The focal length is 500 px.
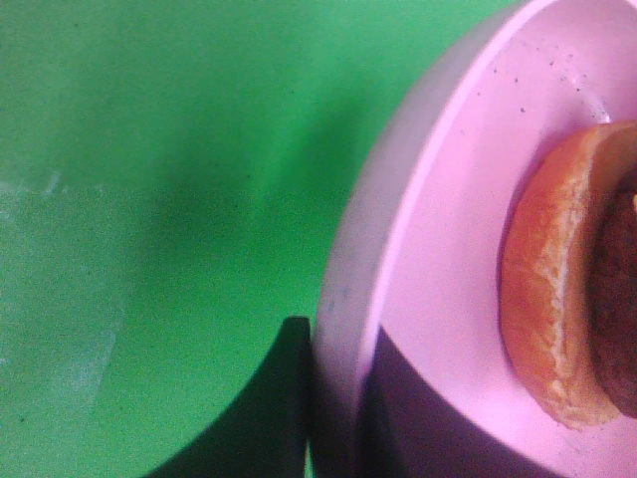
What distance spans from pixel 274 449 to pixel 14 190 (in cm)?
16.2

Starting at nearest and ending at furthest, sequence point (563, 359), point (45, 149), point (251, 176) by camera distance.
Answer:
1. point (563, 359)
2. point (45, 149)
3. point (251, 176)

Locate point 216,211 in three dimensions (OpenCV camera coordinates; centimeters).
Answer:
(-4.5, -0.4, 21.9)

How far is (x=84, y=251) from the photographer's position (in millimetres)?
196

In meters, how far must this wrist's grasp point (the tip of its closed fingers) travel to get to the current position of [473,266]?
0.056

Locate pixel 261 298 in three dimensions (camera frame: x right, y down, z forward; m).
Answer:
(-0.027, 0.036, 0.233)

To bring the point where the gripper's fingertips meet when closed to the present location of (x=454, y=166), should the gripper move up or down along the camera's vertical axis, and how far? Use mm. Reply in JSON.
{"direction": "up", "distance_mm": 46}

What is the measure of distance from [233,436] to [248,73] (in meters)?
0.187

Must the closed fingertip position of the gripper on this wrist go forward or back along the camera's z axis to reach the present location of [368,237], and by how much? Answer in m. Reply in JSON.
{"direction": "back", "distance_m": 0.032}

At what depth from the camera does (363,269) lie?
86 mm

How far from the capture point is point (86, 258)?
0.196 meters

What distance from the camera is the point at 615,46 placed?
14.2cm

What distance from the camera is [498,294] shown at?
154 millimetres

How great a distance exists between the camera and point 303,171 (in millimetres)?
241

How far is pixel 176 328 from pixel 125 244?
0.137ft

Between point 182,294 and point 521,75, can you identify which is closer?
point 521,75

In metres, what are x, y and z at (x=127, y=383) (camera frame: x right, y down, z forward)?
(-0.079, 0.068, 0.207)

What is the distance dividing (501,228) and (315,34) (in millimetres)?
142

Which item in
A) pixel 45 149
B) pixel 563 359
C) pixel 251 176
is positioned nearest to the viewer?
pixel 563 359

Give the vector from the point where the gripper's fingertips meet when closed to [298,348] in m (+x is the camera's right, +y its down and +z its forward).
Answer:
(-0.004, -0.006, -0.023)

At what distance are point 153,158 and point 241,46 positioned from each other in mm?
64

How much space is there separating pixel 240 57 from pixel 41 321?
0.135m

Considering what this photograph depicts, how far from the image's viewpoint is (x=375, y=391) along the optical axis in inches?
3.38

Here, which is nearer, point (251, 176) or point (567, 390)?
point (567, 390)

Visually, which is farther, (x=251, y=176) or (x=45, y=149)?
(x=251, y=176)

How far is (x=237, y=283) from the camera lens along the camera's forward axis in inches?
8.90

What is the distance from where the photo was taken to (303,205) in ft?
0.791
